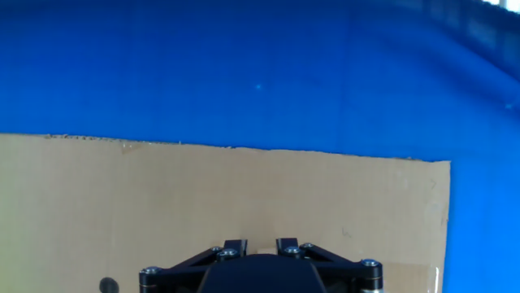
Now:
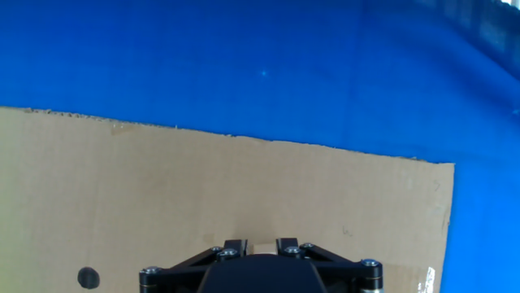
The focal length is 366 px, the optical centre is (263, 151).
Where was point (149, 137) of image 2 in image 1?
[156, 154]
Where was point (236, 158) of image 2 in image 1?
[236, 168]
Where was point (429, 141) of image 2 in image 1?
[423, 140]
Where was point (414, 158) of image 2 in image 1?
[409, 158]
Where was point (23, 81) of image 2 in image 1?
[40, 110]
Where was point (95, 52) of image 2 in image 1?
[102, 79]
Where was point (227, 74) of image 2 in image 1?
[224, 90]
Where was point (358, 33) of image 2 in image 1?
[347, 41]
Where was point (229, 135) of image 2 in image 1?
[229, 147]
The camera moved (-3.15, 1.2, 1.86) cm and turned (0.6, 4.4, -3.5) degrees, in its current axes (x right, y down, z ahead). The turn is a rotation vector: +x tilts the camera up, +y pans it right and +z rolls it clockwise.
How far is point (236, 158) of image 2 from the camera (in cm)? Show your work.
In image 1: (236, 168)
Lens distortion: small
Corrected for the turn = (236, 168) rotated by (-0.6, -4.4, 3.5) degrees = (206, 169)
Shift in x = 206 - 236 = -30 px
Pixels from centre = 206 - 263 = -57 px
Depth = (focal length · move right - pixels from centre · move ahead) / shift = (366 · (-3.15) - (-57) · 1.86) / (-30) = (-1152.9 - (-106.02)) / (-30) = -1046.88 / (-30) = 34.9 cm
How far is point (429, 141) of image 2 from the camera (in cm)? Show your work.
In image 1: (423, 140)
Lens distortion: small
Corrected for the turn = (423, 140) rotated by (-0.6, -4.4, 3.5) degrees = (391, 153)
Shift in x = 391 - 429 = -38 px
Pixels from centre = 391 - 263 = 128 px
Depth = (focal length · move right - pixels from centre · move ahead) / shift = (366 · (-3.15) - 128 · 1.86) / (-38) = (-1152.9 - 238.08) / (-38) = -1390.98 / (-38) = 36.6 cm
